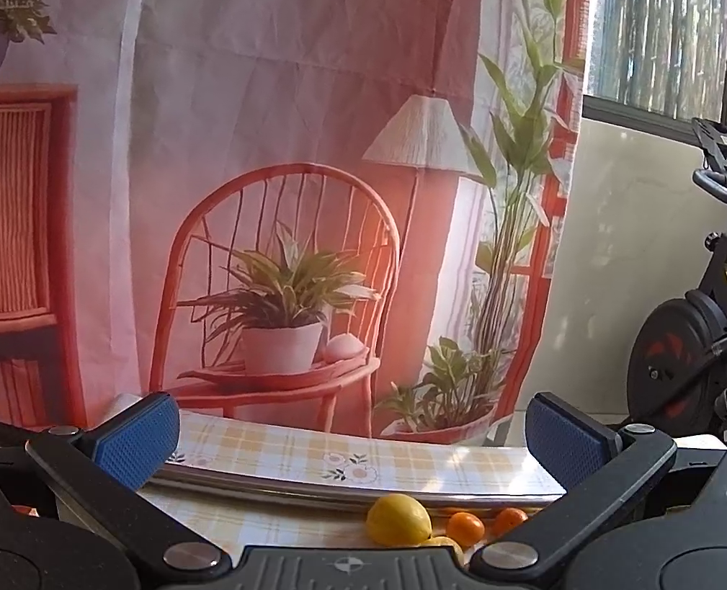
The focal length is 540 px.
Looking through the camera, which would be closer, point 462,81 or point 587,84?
point 462,81

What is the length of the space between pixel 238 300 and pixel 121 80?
0.350 meters

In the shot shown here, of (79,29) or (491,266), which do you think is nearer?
(79,29)

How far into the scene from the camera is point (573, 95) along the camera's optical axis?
1.076m

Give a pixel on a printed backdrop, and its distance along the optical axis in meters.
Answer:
(253, 107), 0.678 meters

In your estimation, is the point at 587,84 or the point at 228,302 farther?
the point at 587,84

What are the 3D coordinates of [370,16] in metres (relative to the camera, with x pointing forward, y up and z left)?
(0.728, 0.412, -0.013)

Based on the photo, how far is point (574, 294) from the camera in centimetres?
162.8

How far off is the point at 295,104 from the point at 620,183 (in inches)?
47.60

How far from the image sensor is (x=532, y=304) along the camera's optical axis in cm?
120.8

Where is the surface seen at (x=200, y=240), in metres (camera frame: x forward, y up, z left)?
(0.703, 0.072, 0.219)

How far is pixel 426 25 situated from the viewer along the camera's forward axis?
788 mm

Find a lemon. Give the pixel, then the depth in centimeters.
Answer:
(398, 519), 47.4 centimeters

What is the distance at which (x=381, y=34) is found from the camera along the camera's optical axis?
74.8 cm

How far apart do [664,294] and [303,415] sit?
4.384 ft

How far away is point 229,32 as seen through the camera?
0.621 m

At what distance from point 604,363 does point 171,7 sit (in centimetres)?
164.9

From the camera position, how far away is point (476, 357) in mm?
1152

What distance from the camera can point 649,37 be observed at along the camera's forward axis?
1514 mm
